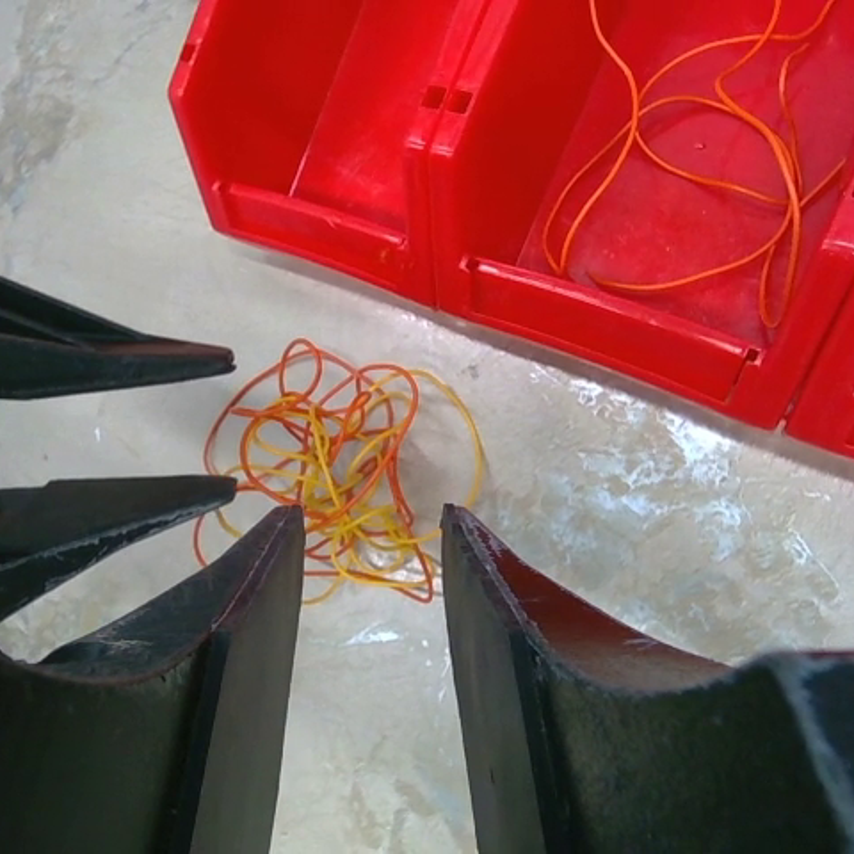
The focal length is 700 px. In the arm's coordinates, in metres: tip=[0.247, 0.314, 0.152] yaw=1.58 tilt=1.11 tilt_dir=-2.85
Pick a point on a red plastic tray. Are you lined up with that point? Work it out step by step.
Red plastic tray: at (308, 102)
Spot straight below the gripper: (544, 536)
Offset right in the image ≈ -0.093 m
Offset up in the image ≈ 0.197 m
Image right, in the arm's axes = (cos(yaw), sin(yaw)) = (cos(1.58), sin(1.58)) = (-0.009, 1.000)
Image up, in the arm's axes = (-sin(yaw), cos(yaw)) = (-1.000, -0.009)
Move = offset right × image right + offset up × image up = -0.093 × (-0.009, 1.000) + 0.197 × (-1.000, -0.009) = (-0.196, -0.095) m
Goal = tip + move = (0.247, 0.314) + (-0.196, -0.095) = (0.051, 0.219) m
Distance to move = √((-0.196)² + (-0.095)²) = 0.218 m
Lined up (within 0.02 m)? 0.218 ≥ 0.02, so no
